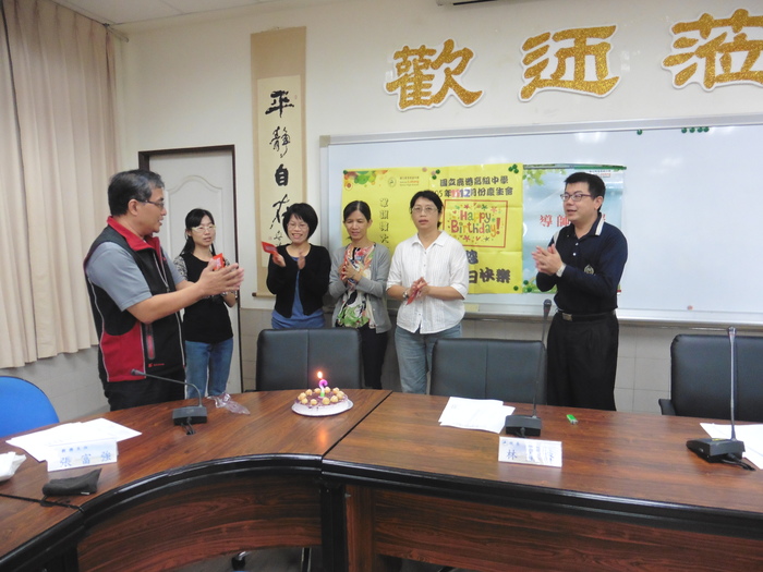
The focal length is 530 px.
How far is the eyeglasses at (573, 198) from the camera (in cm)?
257.0
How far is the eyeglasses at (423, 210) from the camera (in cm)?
293.2
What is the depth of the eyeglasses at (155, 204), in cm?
214.0
